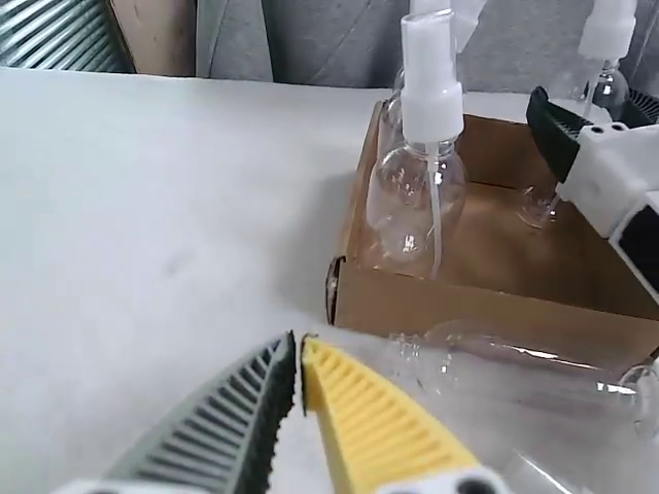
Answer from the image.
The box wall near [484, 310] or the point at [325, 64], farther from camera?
point at [325, 64]

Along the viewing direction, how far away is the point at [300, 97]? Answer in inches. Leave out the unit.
18.0

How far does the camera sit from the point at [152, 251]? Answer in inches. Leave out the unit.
12.4

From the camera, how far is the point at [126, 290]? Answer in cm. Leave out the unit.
29.0

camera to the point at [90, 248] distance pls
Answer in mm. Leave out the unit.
314

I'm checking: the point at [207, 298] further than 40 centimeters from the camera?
no

